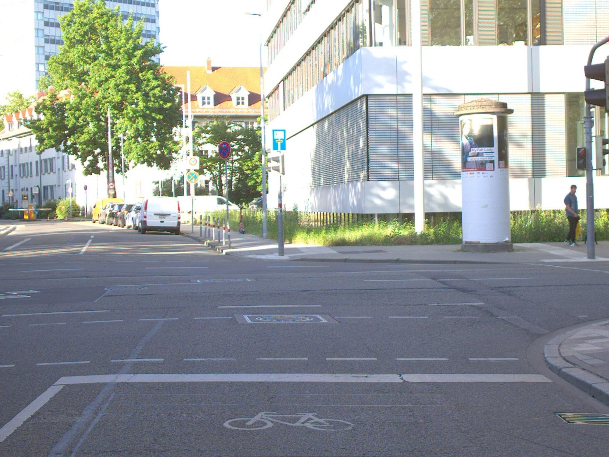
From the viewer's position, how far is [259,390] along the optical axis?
10.7 m

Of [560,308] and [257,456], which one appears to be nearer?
[257,456]

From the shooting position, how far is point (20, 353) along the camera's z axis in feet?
45.4

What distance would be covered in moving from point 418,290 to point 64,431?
526 inches

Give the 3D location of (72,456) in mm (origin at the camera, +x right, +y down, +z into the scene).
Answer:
(-1413, 1381, 7990)

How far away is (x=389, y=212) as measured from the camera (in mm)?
46940

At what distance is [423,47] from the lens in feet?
154

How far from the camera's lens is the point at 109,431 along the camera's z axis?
8797 millimetres

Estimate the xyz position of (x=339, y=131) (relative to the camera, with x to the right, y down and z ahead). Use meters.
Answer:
(1.57, -4.35, 58.78)

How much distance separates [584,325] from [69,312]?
708 cm

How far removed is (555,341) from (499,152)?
71.6ft

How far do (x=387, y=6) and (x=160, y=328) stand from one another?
3765 cm

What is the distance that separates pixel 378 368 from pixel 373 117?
3636 cm

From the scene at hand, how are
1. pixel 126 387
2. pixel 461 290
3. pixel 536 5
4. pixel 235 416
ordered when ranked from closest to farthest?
pixel 235 416
pixel 126 387
pixel 461 290
pixel 536 5

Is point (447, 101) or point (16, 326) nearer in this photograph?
point (16, 326)

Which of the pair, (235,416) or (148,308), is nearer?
(235,416)

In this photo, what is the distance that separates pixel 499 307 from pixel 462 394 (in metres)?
7.99

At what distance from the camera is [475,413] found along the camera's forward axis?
970 cm

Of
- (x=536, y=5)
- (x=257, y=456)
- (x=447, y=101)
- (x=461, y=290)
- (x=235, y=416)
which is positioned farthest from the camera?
(x=536, y=5)

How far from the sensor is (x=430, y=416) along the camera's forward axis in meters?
9.61

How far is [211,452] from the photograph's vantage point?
26.5ft

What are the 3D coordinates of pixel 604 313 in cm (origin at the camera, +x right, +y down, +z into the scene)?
(406, 115, 1761)

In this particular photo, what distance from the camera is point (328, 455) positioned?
320 inches
